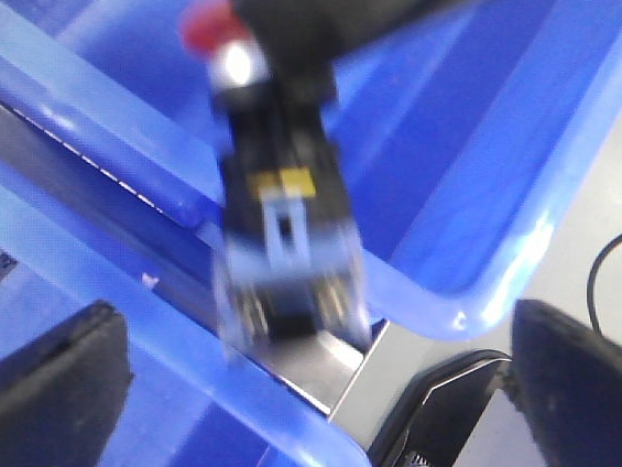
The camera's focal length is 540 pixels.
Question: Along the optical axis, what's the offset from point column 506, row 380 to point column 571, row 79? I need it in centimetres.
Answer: 12.6

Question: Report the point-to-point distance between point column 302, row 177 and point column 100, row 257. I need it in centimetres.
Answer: 7.9

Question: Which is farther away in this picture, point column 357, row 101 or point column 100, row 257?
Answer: point column 357, row 101

